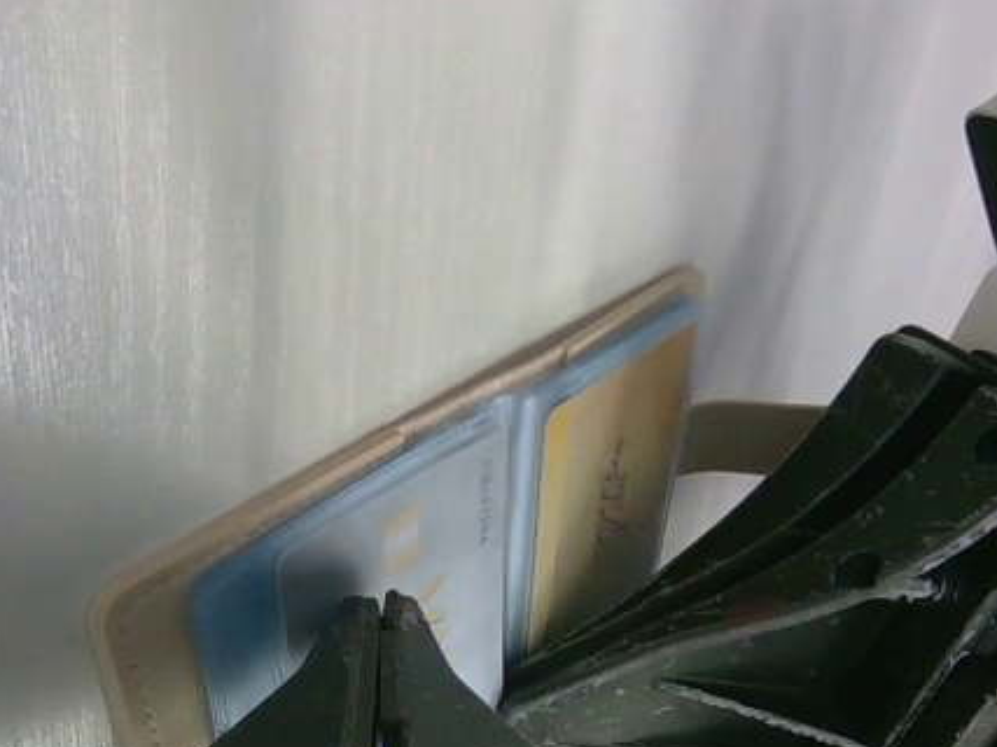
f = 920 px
Compared with the fingertips, the gold credit card at (x=612, y=435) sits off to the side by 5 centimeters right.
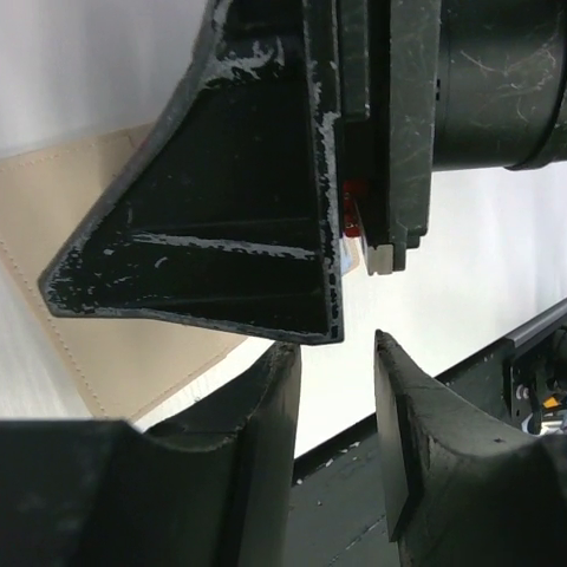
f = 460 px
Compared with the fingertips, the tan card holder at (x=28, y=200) sits off to the side by 11 centimeters left.
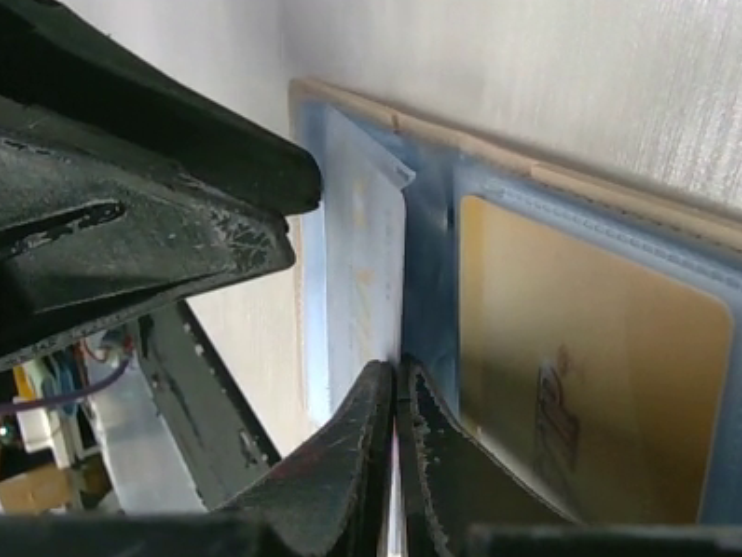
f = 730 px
Compared with the fingertips, the gold credit card sits off to the side by 3 centimeters right.
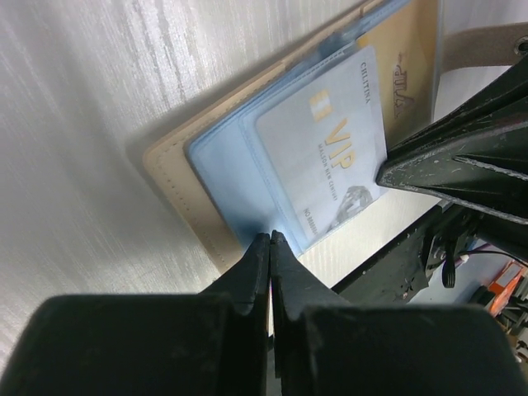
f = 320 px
Compared with the fingertips, the card at (x=323, y=136) sits off to the side by 2 centimeters right.
